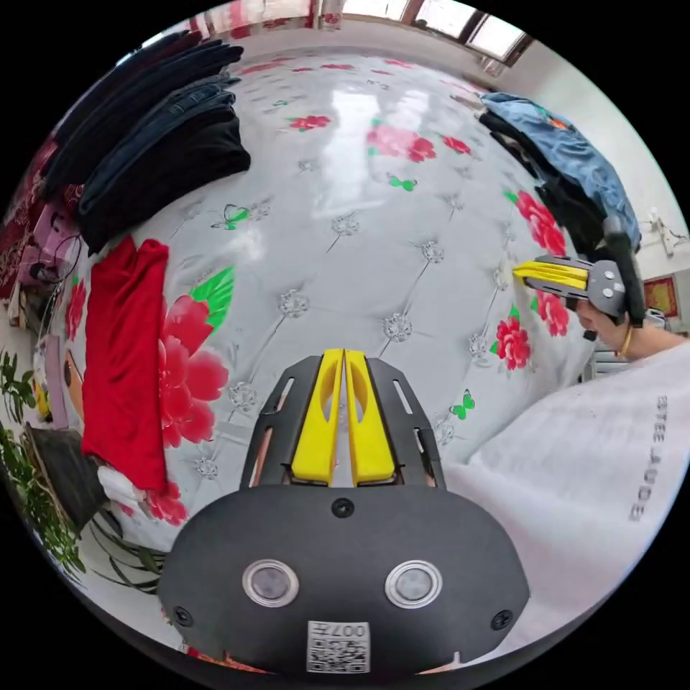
(1) Tell me the distance from the camera to the surface at (195, 261). Answer in inches.
Solution: 8.3
(2) hey which is further back, the surface at (276, 313) or the surface at (451, 216)
Solution: surface at (451, 216)
(3) Depth of the surface at (319, 279) from the viewer (inches)?
Solution: 8.8
(4) Which one is deeper in the image, the surface at (259, 274) or the surface at (234, 500)?
Solution: surface at (259, 274)
(5) depth of the surface at (263, 261)
Answer in inches.
Solution: 8.6
